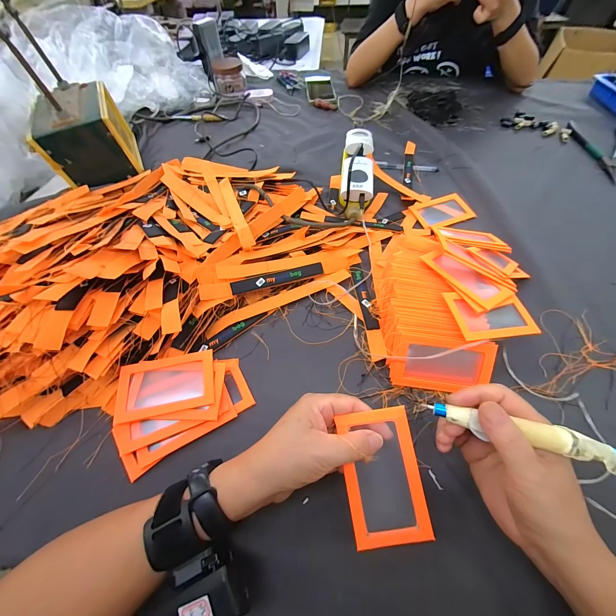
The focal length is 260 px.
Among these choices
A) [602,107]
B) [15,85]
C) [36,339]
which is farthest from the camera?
[602,107]

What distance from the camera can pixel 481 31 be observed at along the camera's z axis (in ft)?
2.240

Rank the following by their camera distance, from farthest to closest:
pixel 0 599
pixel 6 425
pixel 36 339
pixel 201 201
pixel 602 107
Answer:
pixel 602 107, pixel 201 201, pixel 6 425, pixel 36 339, pixel 0 599

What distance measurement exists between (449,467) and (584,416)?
16.6cm

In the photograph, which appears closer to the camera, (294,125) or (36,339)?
(36,339)

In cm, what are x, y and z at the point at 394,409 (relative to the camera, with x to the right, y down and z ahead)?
(7.8, 9.2, 23.8)

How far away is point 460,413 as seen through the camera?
8.42 inches

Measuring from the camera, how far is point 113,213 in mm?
402

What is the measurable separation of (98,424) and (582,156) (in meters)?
0.951

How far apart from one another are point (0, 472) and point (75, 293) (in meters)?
0.198

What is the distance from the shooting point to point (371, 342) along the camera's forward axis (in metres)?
0.343

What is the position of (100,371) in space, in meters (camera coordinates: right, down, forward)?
(-0.229, 0.070, 0.290)

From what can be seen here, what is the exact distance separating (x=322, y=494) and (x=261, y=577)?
0.252ft

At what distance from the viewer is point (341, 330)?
14.15 inches

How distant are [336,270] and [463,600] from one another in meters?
0.364

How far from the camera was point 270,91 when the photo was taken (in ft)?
2.400

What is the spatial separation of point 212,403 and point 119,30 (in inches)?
36.52

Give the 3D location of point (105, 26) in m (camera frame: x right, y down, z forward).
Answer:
(-0.484, -0.675, 0.633)

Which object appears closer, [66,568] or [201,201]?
[66,568]

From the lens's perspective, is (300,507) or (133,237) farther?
(133,237)

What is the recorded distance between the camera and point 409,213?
48.2 cm

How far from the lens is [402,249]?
0.376m

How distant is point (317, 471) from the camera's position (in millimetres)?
209
